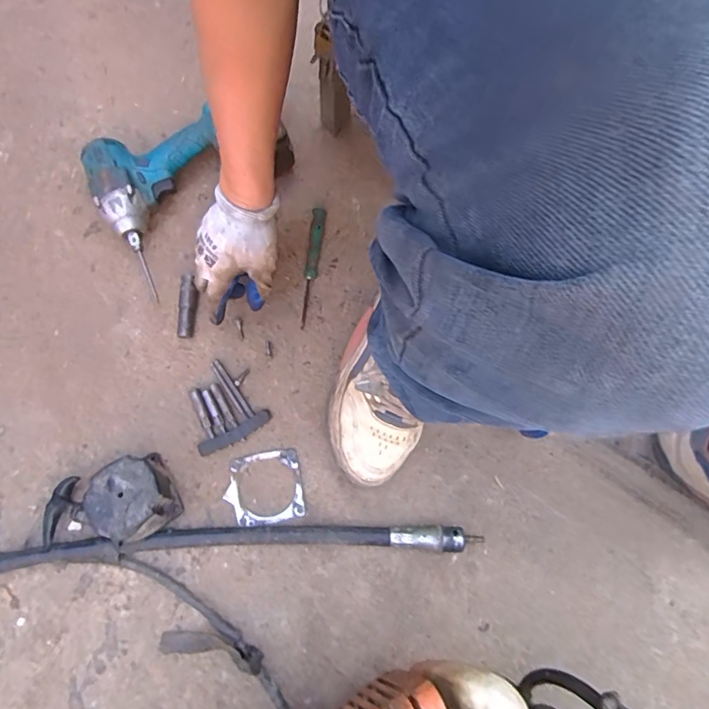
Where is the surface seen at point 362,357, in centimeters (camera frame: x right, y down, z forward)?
(1.0, 0.3, 55.5)

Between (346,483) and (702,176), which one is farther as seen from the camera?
(346,483)

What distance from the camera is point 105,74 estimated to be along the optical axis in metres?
0.672

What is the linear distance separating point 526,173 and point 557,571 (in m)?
0.568

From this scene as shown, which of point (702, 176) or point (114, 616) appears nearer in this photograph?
point (702, 176)

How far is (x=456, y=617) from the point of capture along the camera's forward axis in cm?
56.0

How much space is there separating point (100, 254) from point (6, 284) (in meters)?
0.120

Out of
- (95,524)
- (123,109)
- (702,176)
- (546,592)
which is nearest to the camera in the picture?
(702,176)

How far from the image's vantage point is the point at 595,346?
0.120 meters

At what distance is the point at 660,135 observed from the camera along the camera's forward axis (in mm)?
102

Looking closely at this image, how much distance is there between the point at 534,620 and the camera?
1.830 feet

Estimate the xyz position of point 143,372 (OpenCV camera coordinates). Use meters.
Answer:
(-0.256, 0.022, 0.593)

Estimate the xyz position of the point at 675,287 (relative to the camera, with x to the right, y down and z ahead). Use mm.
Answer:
(69, -14, 104)

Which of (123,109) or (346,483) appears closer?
(346,483)

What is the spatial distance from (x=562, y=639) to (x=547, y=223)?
58.9 cm

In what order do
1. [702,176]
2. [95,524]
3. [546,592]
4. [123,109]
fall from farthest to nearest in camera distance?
[123,109]
[546,592]
[95,524]
[702,176]

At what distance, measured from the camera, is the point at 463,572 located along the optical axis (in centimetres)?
57.0

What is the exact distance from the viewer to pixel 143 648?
1.773 ft

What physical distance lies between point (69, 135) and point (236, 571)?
1.960 feet

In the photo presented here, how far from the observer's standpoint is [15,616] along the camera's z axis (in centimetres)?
54.5

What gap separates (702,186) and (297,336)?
20.89 inches

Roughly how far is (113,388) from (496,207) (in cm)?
56.3

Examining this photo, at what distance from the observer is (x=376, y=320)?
1.407 feet
